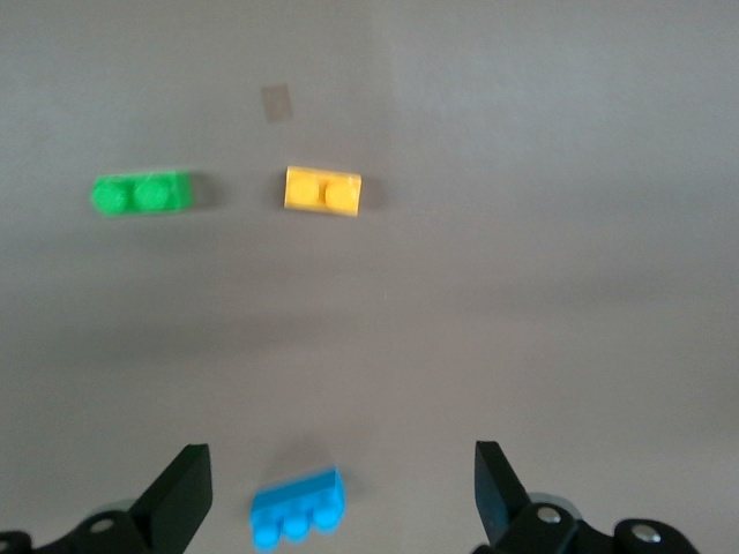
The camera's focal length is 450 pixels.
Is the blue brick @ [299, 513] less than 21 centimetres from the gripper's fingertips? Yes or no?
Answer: no
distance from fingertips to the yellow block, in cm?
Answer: 25.9 centimetres
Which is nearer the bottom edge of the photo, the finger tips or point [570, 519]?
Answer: point [570, 519]
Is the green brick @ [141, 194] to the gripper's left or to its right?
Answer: left
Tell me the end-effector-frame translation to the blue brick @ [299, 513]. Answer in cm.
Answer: 6.5 centimetres to the left / 19.6 centimetres down / 27.0 centimetres forward
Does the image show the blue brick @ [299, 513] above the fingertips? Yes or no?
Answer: no
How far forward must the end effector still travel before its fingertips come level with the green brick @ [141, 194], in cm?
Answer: 19.7 centimetres
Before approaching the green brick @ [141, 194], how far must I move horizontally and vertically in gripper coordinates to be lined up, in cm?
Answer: 17.3 centimetres to the left / 11.4 centimetres up
